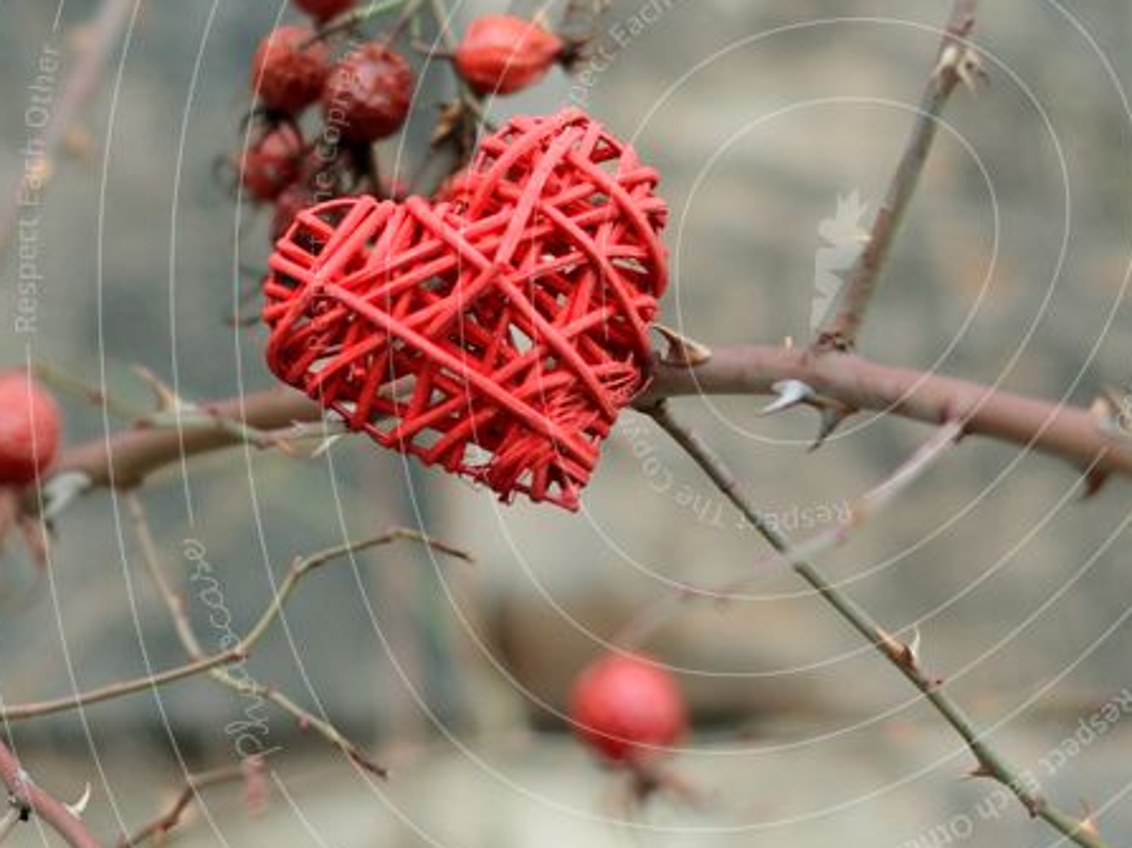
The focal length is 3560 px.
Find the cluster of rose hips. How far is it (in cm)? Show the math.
Position in the image: (355, 84)
Opposite edges: (236, 160), (528, 18)
Size in pixels = √((528 - 236)² + (160 - 18)²) = 325 px
True size ≈ 3.6 cm
Depth = focal length × true size / size in pixels = 3560 × 3.6 / 325 = 39.4 cm
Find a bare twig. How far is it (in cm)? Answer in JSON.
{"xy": [996, 765], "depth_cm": 37.6}
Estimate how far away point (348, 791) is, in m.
0.50
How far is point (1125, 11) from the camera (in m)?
0.50
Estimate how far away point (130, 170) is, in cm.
50.1
